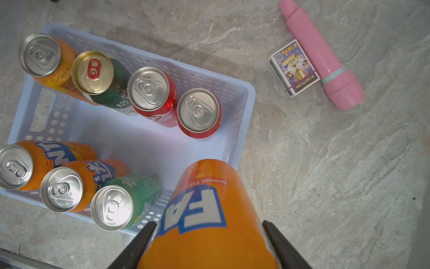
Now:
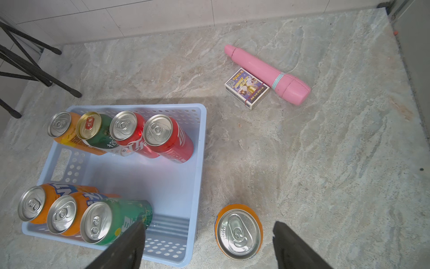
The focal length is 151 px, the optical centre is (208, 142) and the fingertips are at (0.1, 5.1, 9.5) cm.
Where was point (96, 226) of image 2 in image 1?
[112, 212]
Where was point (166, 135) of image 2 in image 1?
[208, 119]
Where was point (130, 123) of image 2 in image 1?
[160, 90]
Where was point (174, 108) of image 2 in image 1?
[213, 77]
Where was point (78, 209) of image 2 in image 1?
[85, 187]
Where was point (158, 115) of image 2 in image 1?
[199, 88]
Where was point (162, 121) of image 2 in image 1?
[204, 99]
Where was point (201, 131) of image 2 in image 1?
[244, 121]
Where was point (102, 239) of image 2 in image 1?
[120, 228]
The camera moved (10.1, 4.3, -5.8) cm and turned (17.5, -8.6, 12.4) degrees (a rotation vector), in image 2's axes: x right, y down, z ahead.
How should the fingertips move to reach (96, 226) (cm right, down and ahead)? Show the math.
In image 1: (112, 212)
Lens distortion: small
Corrected for the turn = (112, 212) rotated by (-17.5, 8.6, -12.4) degrees = (148, 291)
Parallax in y = 291 − 226 = 65 px
Pixels from centre = 291 − 142 = 149 px
Depth = (focal length × move down − pixels from centre × move ahead) ÷ parallax = (151 × 4.3 − 149 × (-5.8)) ÷ 65 = (649.3 − (-864.2)) ÷ 65 = 1513.5 ÷ 65 = 23.3 cm
Right of the camera ≈ -17.3 cm
Down from the camera ≈ 12.1 cm
From the fingertips = (right, down, depth) − fingertips = (-17.3, 12.1, 23.3) − (0.1, 5.1, 9.5) = (-17.4, 7.0, 13.8) cm
Between the fingers? no
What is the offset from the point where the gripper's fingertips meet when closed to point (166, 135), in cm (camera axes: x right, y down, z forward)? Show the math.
In image 1: (208, 119)
Lens distortion: small
Corrected for the turn = (208, 119) rotated by (-17.5, 8.6, -12.4) degrees = (231, 163)
Parallax in x = 231 − 166 = 65 px
Pixels from centre = 231 − 208 = 23 px
Depth = (focal length × move right − pixels from centre × move ahead) ÷ parallax = (151 × 10.1 − 23 × (-5.8)) ÷ 65 = (1525.1 − (-133.4)) ÷ 65 = 1658.5 ÷ 65 = 25.5 cm
Right of the camera = (x − centre x) × depth ÷ focal length = (166 − 208) × 25.5 ÷ 151 = -7.1 cm
Down from the camera = (y − centre y) × depth ÷ focal length = (135 − 142) × 25.5 ÷ 151 = -1.2 cm
From the fingertips = (right, down, depth) − fingertips = (-7.1, -1.2, 25.5) − (0.1, 5.1, 9.5) = (-7.2, -6.3, 16.0) cm
Between the fingers? no
